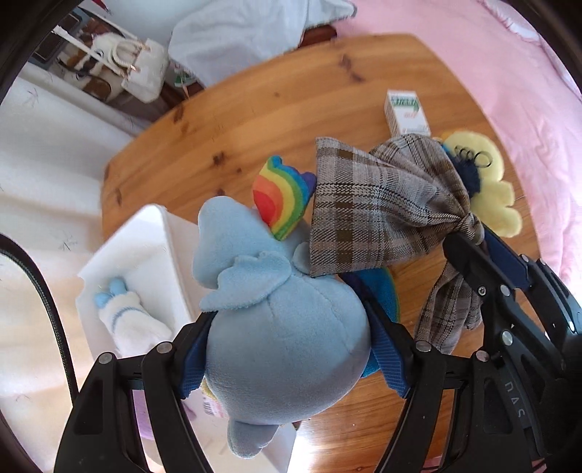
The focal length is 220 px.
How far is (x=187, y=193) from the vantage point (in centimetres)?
25.4

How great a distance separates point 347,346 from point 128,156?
1.333 feet

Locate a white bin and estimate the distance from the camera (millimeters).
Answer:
(146,255), 242 millimeters

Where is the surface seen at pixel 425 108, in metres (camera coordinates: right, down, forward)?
(0.169, -0.172, 0.203)

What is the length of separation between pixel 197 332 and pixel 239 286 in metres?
0.026

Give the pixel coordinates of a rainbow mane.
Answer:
[282,197]

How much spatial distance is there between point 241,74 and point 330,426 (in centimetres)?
48.5

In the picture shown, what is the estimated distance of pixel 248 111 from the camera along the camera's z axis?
0.247 m

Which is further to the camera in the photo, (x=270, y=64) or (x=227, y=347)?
(x=270, y=64)

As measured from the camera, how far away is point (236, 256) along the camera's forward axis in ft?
0.308

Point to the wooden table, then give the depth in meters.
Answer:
(236, 120), 0.249 meters

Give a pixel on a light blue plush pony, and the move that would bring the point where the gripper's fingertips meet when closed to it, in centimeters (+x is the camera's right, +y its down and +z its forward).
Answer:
[284,346], offset (-0.2, 0.0, -5.6)

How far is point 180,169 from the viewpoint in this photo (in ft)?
0.851

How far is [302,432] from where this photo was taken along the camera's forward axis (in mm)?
202

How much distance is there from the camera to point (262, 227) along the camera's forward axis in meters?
0.101

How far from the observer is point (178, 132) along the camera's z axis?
26.7 cm

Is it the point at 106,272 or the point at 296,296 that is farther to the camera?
the point at 106,272

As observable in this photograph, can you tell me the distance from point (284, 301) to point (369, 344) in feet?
0.140

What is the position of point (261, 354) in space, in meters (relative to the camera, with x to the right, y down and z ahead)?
(-0.010, 0.039, 0.073)

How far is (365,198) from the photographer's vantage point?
0.328 ft
